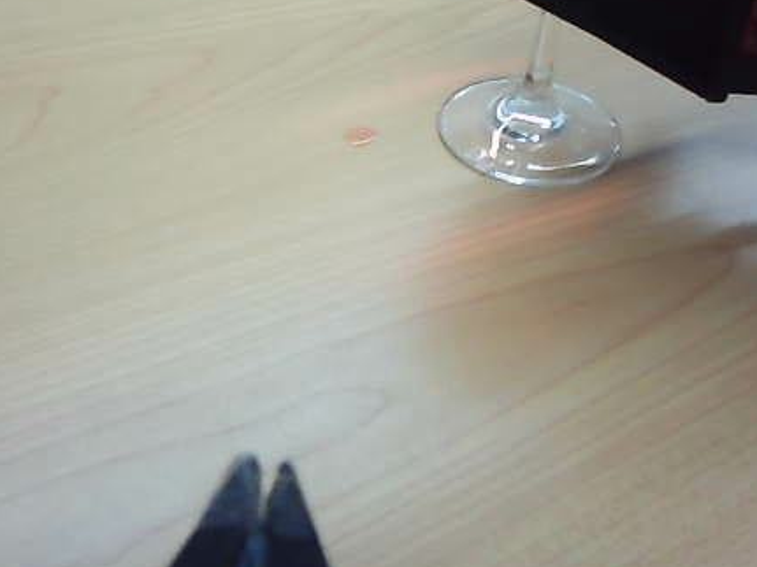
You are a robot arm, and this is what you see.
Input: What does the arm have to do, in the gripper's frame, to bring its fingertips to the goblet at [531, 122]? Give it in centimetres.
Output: right by 8.6, down by 6.5 and forward by 24.1
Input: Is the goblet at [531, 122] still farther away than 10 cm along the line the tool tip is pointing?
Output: yes
